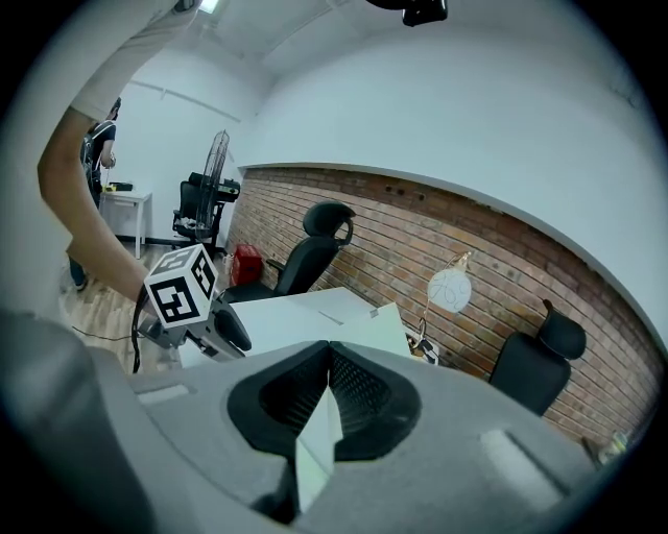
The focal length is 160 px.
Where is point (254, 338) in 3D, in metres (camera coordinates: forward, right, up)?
(0.353, -0.196, -0.182)

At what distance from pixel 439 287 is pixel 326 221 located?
0.466 m

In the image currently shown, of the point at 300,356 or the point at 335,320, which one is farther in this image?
the point at 335,320

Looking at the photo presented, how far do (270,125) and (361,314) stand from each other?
7.350 feet

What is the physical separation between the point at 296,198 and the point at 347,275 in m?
0.795

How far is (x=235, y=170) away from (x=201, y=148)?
0.607 metres

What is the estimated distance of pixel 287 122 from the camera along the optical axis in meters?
1.256

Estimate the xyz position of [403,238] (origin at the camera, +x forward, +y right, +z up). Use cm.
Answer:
(76.6, 35.8, 13.8)

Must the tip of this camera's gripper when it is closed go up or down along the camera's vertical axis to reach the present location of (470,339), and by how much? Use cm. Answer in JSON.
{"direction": "down", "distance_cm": 29.1}

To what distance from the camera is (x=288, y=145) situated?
46.93 inches

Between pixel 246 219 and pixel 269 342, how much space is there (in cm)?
192.2

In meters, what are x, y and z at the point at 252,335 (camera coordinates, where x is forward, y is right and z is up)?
(0.361, -0.205, -0.178)

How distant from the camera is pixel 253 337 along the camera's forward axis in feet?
1.167

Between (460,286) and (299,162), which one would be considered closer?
(460,286)

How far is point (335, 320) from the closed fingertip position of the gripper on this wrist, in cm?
48.6

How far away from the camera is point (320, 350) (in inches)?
3.80

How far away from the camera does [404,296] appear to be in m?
0.755

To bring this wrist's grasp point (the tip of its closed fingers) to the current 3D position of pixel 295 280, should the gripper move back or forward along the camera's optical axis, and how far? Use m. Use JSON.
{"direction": "forward", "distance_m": 0.468}

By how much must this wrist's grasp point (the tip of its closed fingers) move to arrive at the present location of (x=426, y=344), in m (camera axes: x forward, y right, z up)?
(0.427, 0.372, -0.258)

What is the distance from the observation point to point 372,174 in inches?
34.18

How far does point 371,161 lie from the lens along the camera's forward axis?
0.732 metres

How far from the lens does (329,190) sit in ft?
3.473

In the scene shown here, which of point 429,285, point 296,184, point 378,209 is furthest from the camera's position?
point 296,184

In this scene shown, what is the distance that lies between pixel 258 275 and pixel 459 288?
5.181ft

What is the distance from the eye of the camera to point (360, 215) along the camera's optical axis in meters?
0.910

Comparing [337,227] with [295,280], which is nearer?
[295,280]

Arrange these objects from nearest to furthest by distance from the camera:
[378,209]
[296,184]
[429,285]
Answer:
[429,285] < [378,209] < [296,184]
